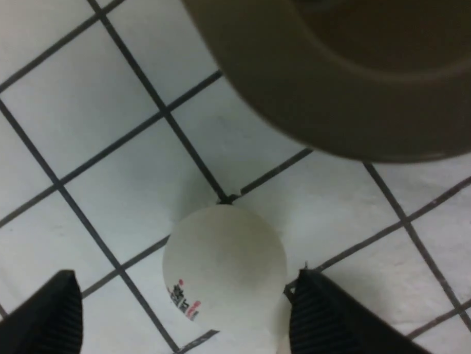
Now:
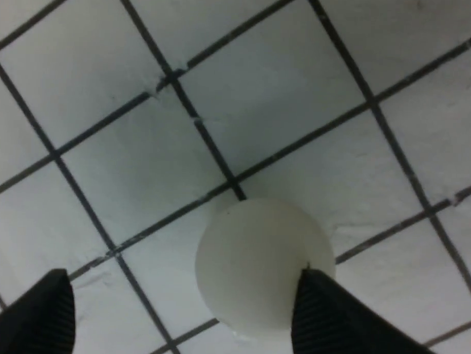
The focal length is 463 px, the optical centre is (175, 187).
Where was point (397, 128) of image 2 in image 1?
[430, 241]
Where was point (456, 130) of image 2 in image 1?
out of view
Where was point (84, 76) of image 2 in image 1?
[153, 198]
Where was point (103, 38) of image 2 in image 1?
[171, 166]
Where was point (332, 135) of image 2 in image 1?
[375, 246]
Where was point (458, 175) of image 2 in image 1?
out of view
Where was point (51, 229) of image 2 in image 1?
[119, 333]
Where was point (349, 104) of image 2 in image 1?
[389, 220]
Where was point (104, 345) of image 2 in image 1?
out of view
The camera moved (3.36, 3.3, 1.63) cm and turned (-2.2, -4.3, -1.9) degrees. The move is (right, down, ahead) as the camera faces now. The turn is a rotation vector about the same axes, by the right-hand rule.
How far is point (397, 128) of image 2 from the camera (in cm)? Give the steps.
Match in image 1: (430, 241)
Lens distortion: small
Corrected for the turn = (430, 241) rotated by (2.2, 4.3, 1.9) degrees = (474, 234)
Shift in y = 234 - 128 = 106 px
Pixels from centre = 234 - 187 = 47 px
Depth = (focal length * move down - pixels from centre * move ahead) / shift = (463 * 3.3 - 47 * 1.63) / 106 = (1527.9 - 76.61) / 106 = 1451.29 / 106 = 13.7 cm
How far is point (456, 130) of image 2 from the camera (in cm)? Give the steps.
Match in image 1: out of view, so can't triangulate
Depth by eye ~ 13.6 cm
